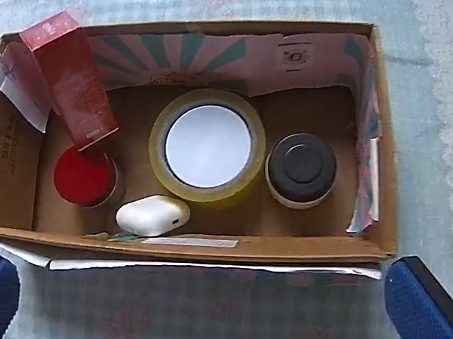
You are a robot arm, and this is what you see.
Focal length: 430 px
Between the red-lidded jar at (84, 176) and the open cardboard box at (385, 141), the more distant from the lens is the red-lidded jar.
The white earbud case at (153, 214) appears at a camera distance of 32.3 centimeters.
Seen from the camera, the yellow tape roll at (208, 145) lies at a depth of 34.1 centimeters.
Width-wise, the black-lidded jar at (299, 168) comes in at 5.3 centimeters.
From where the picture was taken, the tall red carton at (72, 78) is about 31.3 centimeters away.
